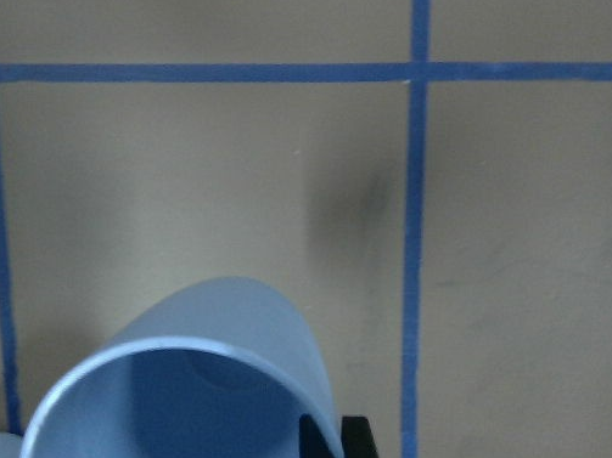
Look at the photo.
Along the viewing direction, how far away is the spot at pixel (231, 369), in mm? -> 233 mm.
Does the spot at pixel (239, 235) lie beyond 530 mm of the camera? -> No.
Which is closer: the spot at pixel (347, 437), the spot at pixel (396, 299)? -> The spot at pixel (347, 437).
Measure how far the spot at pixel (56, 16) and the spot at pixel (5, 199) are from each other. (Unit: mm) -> 108 mm.
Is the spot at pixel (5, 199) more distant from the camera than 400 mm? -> No.
